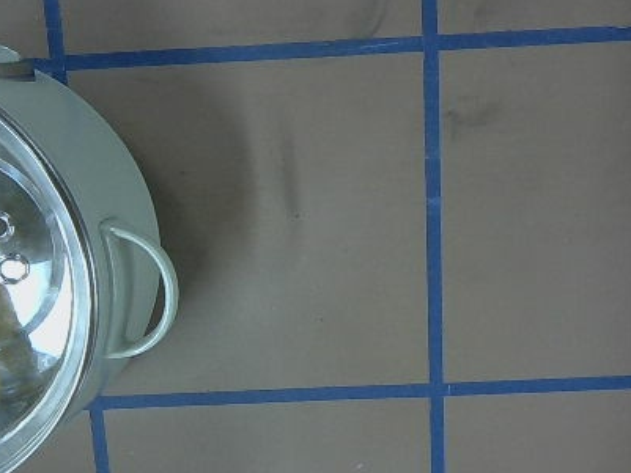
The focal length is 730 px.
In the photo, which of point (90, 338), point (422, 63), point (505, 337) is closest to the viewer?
point (90, 338)

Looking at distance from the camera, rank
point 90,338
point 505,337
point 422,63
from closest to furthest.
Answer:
point 90,338 < point 422,63 < point 505,337

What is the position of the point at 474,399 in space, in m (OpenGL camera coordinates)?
(0.112, -0.115, -0.508)

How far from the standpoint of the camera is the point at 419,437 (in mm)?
516

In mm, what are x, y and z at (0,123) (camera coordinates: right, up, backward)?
(-150, 54, -353)

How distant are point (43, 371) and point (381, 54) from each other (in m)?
0.277

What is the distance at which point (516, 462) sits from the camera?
1.691 feet

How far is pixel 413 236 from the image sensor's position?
0.487m

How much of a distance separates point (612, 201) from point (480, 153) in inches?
3.71

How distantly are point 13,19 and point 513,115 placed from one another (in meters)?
0.329

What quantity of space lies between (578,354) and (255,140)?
265mm

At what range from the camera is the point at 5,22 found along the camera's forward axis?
47.5cm

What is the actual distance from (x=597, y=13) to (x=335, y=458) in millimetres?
349

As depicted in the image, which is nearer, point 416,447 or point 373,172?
point 373,172

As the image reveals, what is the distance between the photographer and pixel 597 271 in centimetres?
48.5

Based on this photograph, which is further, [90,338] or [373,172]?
[373,172]

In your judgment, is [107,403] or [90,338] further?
[107,403]

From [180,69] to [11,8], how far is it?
11.4 centimetres

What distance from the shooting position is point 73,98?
0.439 metres

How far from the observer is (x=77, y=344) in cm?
37.8

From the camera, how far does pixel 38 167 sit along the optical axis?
0.354 m

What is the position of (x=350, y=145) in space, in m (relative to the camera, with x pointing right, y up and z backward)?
(0.023, 0.060, -0.478)

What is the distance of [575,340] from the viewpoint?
0.495 m
